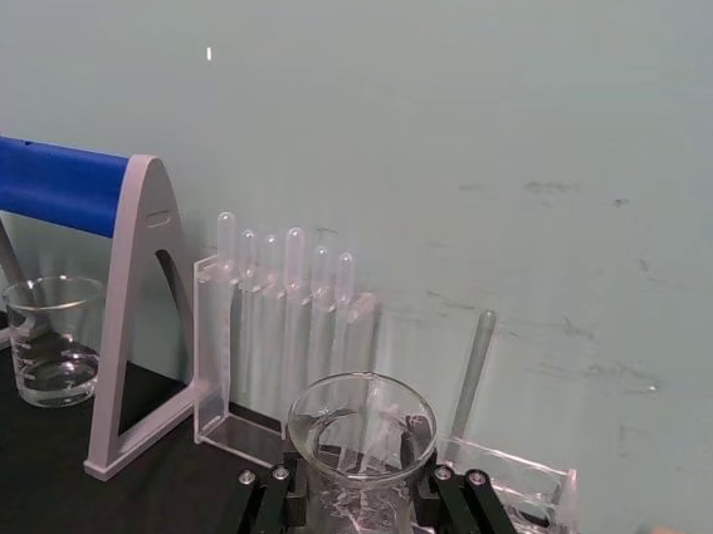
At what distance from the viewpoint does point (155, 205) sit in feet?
1.335

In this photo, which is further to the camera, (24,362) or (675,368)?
(24,362)

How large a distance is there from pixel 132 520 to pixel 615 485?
389mm

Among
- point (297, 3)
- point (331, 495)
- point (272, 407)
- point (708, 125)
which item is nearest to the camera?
point (331, 495)

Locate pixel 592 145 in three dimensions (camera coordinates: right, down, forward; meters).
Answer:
(0.161, -0.083, 0.344)

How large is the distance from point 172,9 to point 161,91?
0.073 meters

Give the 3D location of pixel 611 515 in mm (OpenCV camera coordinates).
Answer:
(210, 206, 409)

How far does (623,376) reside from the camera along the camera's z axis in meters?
0.376

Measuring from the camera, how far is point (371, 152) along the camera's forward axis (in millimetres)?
408

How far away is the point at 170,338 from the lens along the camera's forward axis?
0.563 m

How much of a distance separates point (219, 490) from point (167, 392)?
0.166m

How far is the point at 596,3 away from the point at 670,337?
9.11 inches

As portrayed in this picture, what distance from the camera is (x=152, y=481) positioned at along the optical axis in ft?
1.375

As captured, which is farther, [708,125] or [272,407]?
[272,407]

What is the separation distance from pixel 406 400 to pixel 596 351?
10.79 inches

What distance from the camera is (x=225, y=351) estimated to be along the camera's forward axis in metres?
0.464

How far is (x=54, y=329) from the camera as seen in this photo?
471mm

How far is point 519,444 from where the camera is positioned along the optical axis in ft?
1.392

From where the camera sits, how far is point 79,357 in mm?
502

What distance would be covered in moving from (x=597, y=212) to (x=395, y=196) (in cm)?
14.9

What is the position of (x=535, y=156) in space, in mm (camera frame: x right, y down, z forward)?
(127, -79, 360)

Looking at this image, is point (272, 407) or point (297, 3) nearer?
point (297, 3)

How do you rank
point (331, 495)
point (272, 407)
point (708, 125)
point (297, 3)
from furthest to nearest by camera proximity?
point (272, 407)
point (297, 3)
point (708, 125)
point (331, 495)
